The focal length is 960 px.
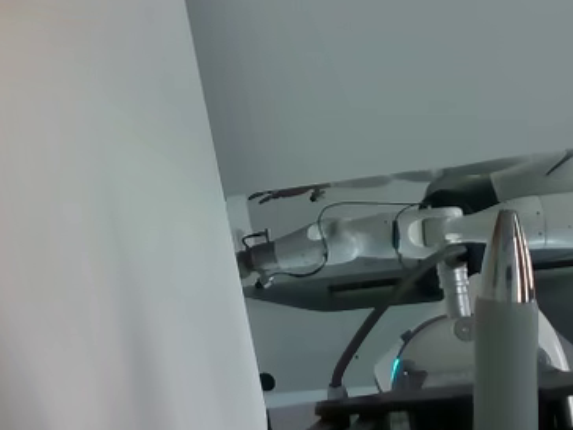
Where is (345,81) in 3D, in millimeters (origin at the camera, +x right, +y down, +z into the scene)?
(49, -111, 793)

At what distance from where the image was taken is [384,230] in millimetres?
1899

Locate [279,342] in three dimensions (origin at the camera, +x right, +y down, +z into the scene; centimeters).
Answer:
(-1.7, 29.4, 221.9)

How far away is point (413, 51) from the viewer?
0.773 meters

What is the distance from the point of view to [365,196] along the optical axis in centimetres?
236.2

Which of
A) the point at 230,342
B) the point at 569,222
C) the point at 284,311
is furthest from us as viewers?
the point at 284,311

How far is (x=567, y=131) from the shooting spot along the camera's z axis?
30.22 inches

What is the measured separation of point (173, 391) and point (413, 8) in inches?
14.00

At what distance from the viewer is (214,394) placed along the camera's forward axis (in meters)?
0.702

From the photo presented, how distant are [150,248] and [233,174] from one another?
22.4 cm

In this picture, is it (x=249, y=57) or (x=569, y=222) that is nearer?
(x=249, y=57)

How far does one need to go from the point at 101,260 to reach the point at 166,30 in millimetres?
220

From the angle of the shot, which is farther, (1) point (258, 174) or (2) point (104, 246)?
(1) point (258, 174)

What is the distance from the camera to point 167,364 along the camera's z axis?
0.626m

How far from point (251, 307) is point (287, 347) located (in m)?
0.123

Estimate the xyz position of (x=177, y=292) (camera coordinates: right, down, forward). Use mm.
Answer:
(-75, 53, 657)

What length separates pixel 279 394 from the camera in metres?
2.243

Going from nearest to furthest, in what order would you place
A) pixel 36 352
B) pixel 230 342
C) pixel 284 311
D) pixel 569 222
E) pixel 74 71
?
1. pixel 36 352
2. pixel 74 71
3. pixel 230 342
4. pixel 569 222
5. pixel 284 311

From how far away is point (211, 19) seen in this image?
803 millimetres

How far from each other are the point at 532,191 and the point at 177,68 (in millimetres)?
1391

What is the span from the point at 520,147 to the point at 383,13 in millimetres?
155

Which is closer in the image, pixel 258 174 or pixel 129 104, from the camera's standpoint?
pixel 129 104

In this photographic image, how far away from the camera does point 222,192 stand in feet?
2.780
